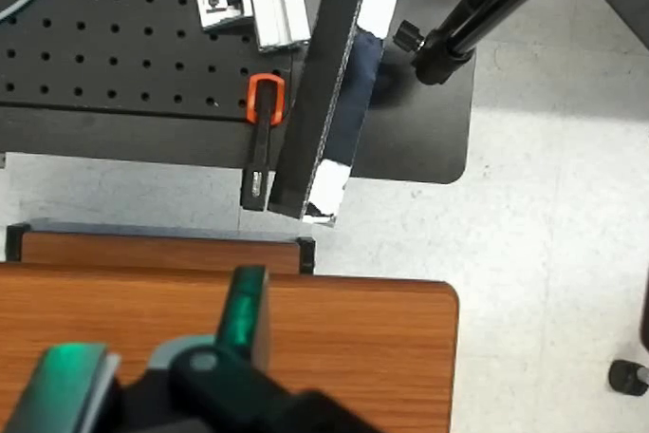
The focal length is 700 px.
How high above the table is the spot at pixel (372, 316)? Measured up from the table, the spot at pixel (372, 316) is at 0 cm.
